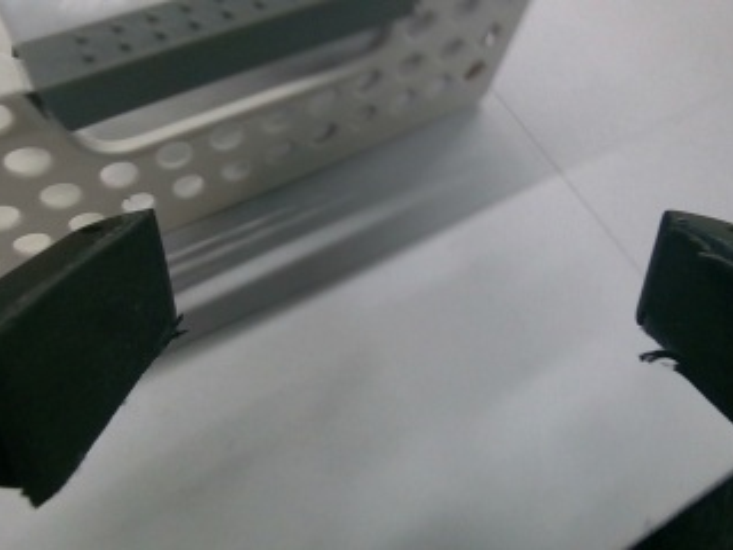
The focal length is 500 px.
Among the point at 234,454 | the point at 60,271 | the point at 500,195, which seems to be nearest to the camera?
the point at 60,271

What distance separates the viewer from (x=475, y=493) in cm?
13.7

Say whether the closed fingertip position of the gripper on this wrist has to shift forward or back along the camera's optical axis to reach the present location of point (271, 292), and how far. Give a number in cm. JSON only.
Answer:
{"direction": "forward", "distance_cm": 5.1}

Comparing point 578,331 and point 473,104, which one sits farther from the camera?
point 473,104

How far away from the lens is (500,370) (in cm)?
15.2

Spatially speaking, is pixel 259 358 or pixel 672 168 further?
pixel 672 168

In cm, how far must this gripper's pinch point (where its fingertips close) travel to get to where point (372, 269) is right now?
5.7

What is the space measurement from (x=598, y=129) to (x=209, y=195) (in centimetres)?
15.0

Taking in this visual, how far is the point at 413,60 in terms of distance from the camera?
0.15 metres

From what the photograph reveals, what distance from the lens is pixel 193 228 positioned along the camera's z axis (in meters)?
0.17

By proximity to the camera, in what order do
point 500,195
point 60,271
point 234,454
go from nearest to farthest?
point 60,271, point 234,454, point 500,195

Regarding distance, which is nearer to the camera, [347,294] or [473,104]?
[347,294]

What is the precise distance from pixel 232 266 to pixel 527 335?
97mm

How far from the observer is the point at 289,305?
0.16 meters

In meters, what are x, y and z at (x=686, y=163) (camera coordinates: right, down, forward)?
(0.123, -0.043, 0.190)

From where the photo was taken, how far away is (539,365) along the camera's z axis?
154 mm

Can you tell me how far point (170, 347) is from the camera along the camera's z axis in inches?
5.88

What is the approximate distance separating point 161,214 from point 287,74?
3.18 inches

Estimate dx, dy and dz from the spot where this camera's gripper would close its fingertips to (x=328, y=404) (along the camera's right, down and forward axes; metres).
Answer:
(-0.016, 0.042, 0.037)

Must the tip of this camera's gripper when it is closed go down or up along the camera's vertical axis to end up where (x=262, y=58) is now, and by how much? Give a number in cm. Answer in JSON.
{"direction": "up", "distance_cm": 3.9}

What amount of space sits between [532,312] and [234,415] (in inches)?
3.84

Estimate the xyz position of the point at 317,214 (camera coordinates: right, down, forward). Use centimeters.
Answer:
(-1.7, -2.1, 17.2)

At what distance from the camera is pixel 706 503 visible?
0.14 m

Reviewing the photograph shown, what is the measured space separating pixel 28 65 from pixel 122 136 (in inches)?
3.96

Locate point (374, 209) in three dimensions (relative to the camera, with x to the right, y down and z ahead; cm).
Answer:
(0.3, -2.3, 17.4)

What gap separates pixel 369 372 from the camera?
0.492ft

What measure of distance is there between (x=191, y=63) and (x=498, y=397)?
0.12m
